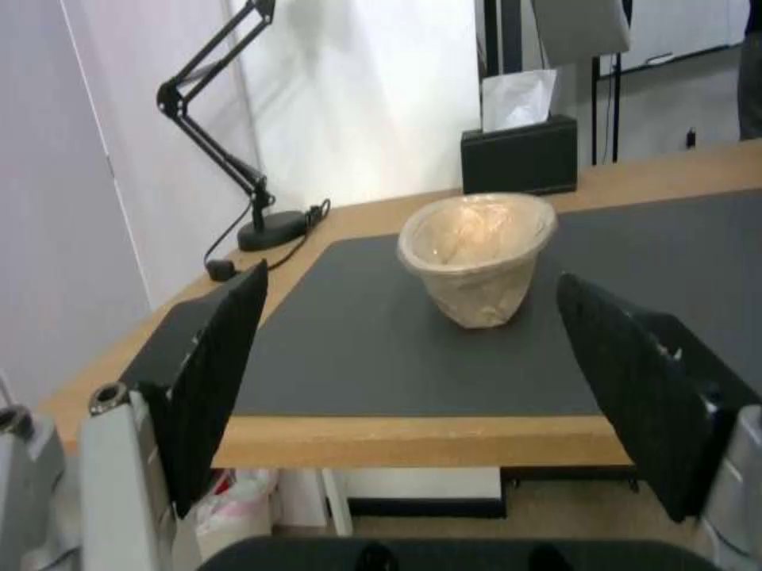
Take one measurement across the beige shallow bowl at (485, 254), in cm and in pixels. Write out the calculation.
True size ≈ 13.4 cm
Edge pixels: (408, 220), (531, 275)
Size in the image = √((531 − 408)² + (275 − 220)²) = 135 px
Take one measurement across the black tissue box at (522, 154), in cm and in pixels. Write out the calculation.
True size ≈ 19.5 cm
Edge pixels: (461, 154), (576, 154)
Size in the image = 576 − 461 = 115 px
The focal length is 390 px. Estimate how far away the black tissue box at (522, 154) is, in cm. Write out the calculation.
Distance = focal length × true size ÷ size in the image = 390 × 19.5 ÷ 115 = 66.1 cm
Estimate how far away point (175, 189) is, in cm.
98.9
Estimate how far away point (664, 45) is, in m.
2.339
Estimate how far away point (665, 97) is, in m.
2.504
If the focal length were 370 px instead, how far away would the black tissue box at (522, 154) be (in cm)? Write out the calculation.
Distance = focal length × true size ÷ size in the image = 370 × 19.5 ÷ 115 = 62.7 cm
